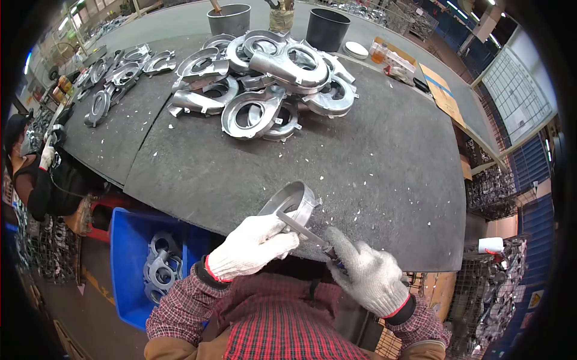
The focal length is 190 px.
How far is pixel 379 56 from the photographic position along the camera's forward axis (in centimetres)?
66.9

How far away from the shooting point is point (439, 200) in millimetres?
485

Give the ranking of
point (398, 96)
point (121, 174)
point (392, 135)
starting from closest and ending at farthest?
1. point (121, 174)
2. point (392, 135)
3. point (398, 96)

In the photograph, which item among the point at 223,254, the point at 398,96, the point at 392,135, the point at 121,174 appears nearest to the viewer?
the point at 223,254

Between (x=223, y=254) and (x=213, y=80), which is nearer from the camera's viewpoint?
(x=223, y=254)

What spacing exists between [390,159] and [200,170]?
0.551m

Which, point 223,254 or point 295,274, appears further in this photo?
point 295,274

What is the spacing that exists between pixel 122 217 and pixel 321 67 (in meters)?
0.916

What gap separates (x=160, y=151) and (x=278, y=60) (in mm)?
406

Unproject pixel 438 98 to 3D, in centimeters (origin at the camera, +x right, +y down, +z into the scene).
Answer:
(84.8, -44.9, 67.7)

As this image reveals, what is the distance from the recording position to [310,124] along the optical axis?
0.517 metres

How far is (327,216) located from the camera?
1.429ft

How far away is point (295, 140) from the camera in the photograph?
0.493m

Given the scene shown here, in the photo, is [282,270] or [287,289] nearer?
[287,289]

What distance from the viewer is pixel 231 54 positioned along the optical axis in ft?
1.458

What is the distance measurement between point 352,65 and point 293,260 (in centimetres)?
82.7

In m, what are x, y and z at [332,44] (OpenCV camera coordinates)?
(0.210, -0.588, 0.621)

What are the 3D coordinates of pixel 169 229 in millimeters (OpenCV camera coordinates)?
(-538, 235, 734)

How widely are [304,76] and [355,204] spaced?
342mm

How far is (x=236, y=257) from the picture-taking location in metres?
0.236

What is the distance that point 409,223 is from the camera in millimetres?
450

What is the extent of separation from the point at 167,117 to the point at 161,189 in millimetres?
245

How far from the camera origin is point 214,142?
46.8cm
